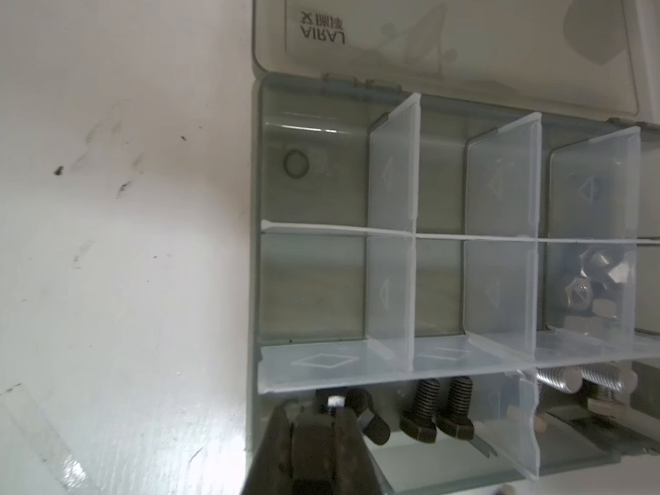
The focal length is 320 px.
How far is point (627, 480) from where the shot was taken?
285mm

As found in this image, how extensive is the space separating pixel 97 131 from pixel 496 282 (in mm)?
243

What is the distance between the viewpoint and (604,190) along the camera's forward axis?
0.718ft

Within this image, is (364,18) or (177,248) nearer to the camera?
(177,248)

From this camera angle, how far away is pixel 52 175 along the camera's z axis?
0.530 feet

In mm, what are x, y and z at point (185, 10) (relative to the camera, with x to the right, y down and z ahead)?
(-82, -126, 180)

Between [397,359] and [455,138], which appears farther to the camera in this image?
[455,138]

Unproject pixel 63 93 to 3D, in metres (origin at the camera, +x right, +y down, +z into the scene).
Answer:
(-0.140, -0.076, 0.163)

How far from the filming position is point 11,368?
0.16m

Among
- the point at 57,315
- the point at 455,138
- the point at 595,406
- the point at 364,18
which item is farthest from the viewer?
the point at 595,406

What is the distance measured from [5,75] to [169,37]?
3.24 inches

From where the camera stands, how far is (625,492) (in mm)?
284

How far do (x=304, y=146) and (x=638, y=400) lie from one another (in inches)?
12.23

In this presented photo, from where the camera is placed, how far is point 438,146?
0.739 feet

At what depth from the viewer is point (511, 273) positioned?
196 millimetres

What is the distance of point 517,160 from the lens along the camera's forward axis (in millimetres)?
192

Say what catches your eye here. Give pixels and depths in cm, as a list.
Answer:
- gripped screw [311, 463]: 8.0 cm

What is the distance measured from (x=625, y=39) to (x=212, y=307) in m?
0.37
